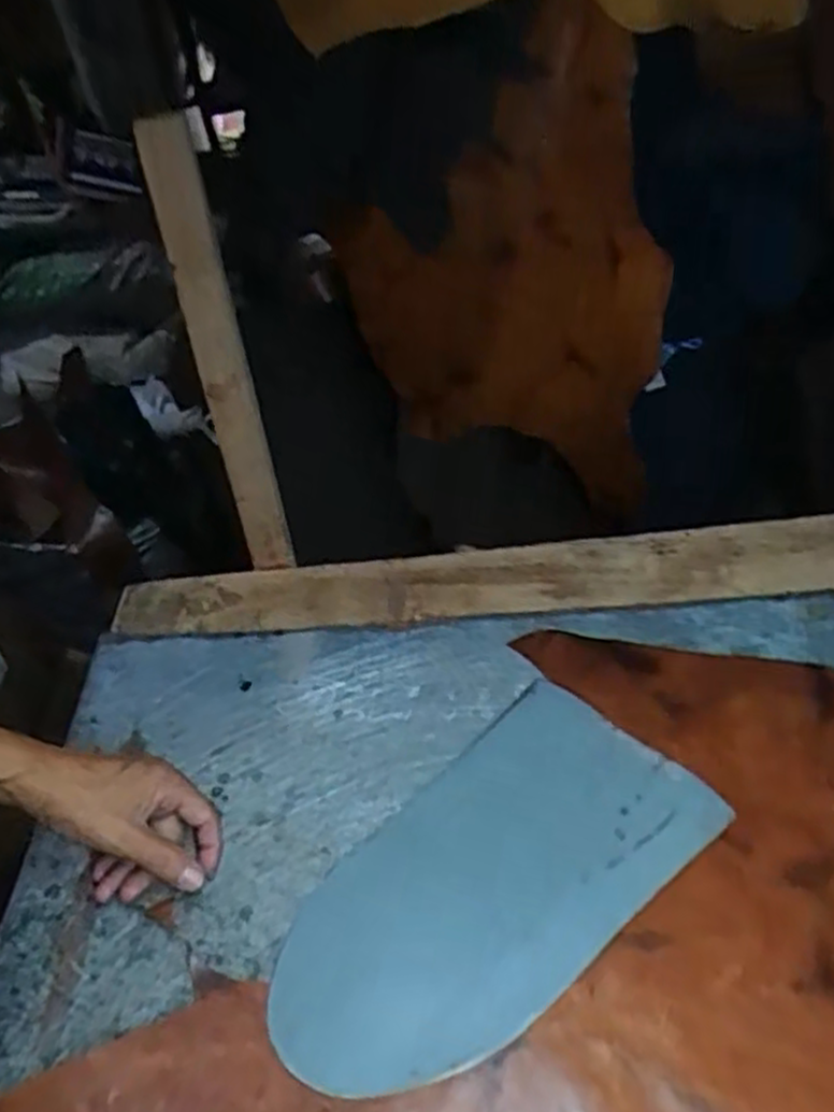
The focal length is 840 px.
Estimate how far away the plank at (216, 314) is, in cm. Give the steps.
Opposite edges: (159, 117), (271, 568)
Actual span ≈ 37.6 cm
Span in pixels = √((271 − 159)² + (568 − 117)²) = 465 px
Depth = focal length × actual span ÷ span in pixels = 840 × 37.6 ÷ 465 = 67.9 cm
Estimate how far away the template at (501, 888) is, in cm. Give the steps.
Opposite edges: (299, 1081), (639, 741)
Actual span ≈ 31.0 cm
Span in pixels = √((639 − 299)² + (1081 − 741)²) = 481 px
Depth = focal length × actual span ÷ span in pixels = 840 × 31.0 ÷ 481 = 54.1 cm
